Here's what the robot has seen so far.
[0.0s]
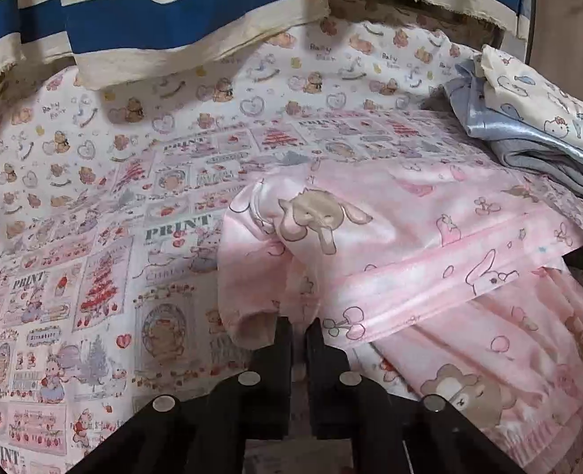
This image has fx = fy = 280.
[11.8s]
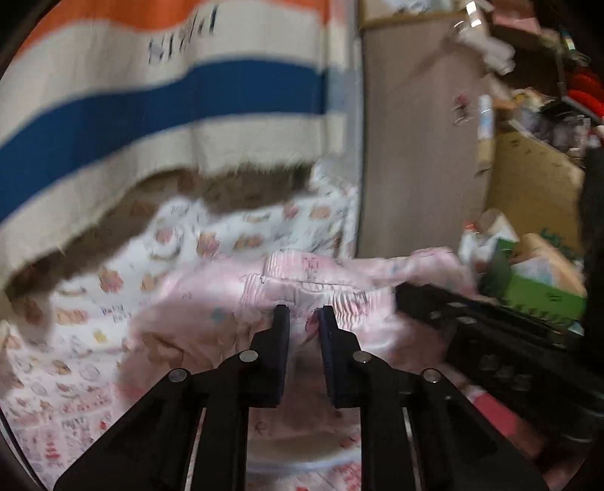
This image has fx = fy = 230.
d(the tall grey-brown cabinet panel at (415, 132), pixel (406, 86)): 7.9 cm
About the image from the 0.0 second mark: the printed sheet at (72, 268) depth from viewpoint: 17.6 cm
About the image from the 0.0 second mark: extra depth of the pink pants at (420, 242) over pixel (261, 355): 3.4 cm
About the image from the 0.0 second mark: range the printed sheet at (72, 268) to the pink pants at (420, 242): 25.4 cm
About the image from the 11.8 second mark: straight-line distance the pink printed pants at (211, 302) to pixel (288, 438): 9.7 cm
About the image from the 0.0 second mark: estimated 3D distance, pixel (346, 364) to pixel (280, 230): 7.5 cm
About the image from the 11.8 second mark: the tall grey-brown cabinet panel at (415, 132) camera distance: 29.2 cm
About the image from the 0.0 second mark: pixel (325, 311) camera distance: 11.3 cm
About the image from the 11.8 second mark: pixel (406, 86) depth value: 26.6 cm
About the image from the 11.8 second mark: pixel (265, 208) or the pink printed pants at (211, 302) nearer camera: the pink printed pants at (211, 302)
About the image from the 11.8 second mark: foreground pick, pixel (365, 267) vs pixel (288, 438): pixel (288, 438)
